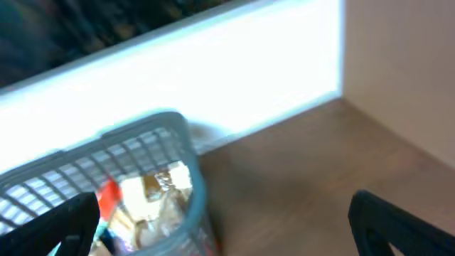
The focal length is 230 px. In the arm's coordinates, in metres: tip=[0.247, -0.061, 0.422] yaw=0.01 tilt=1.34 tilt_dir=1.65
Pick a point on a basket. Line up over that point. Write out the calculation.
Basket: at (135, 150)
Where the gripper would land: below the image
Gap right in the image: about -0.262 m
Gap up in the image: about 0.305 m
Image right, in the arm's axes = (cos(yaw), sin(yaw)) = (cos(0.01), sin(0.01)) = (1.000, 0.010)
Image up, in the arm's axes = (-sin(yaw), cos(yaw)) = (-0.010, 1.000)
Move = gap right * image right + gap up * image up = -0.262 * (1.000, 0.010) + 0.305 * (-0.010, 1.000) = (-0.265, 0.302) m
Goal = tip + move = (0.247, -0.061) + (-0.265, 0.302) = (-0.018, 0.241) m
Distance to move = sqrt((-0.265)^2 + 0.302^2) = 0.402 m
Lined up to begin with (within 0.02 m)? 0.402 >= 0.02, so no
